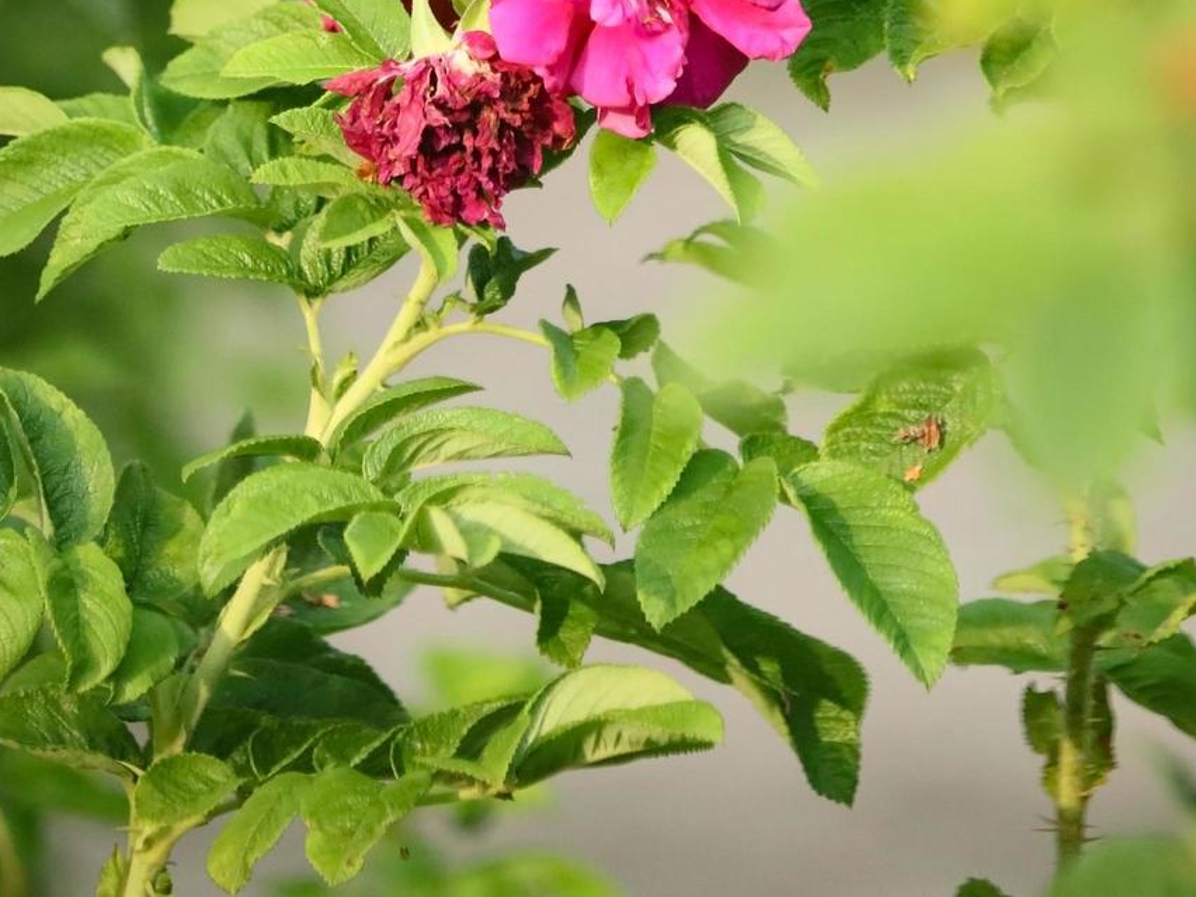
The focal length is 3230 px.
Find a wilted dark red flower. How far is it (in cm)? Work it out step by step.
Position in the image: (452, 128)
Edges: (337, 118), (570, 139)
Size in pixels = √((570 - 337)² + (139 - 118)²) = 234 px
Actual size ≈ 4.4 cm
Depth = focal length × actual size / size in pixels = 3230 × 4.4 / 234 = 60.7 cm
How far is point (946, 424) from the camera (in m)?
0.66
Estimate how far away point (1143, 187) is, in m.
0.39
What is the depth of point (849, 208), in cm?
38.8
